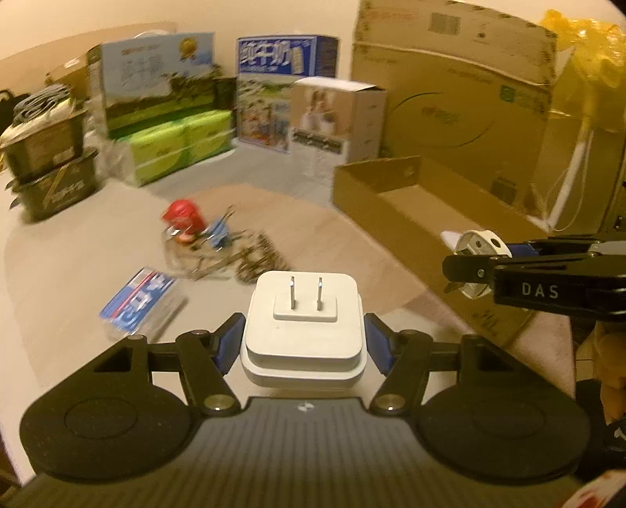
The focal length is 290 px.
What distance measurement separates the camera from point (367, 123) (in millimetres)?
470

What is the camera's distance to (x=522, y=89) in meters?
0.338

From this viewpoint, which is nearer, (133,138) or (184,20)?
(133,138)

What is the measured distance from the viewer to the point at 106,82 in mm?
379

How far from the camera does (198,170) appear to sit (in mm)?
554

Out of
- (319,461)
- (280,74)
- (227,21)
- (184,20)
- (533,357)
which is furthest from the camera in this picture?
(184,20)

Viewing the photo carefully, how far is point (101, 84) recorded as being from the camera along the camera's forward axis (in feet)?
1.246

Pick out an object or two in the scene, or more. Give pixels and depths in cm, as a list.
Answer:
- square white charger (303, 328): 12.5 cm

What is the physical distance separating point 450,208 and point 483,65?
0.910 feet

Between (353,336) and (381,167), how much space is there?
0.407 metres

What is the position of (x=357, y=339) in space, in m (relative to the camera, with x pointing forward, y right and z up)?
(0.120, 0.023, -0.040)

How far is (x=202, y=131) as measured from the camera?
559 millimetres

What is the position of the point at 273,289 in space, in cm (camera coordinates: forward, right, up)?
(14.5, -1.6, -2.2)

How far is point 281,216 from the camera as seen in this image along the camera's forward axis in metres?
0.427

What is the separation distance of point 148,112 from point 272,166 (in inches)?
11.39

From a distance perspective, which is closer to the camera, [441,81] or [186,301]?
[186,301]

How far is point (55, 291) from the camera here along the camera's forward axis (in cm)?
26.6

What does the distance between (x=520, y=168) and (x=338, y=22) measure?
1.020 m
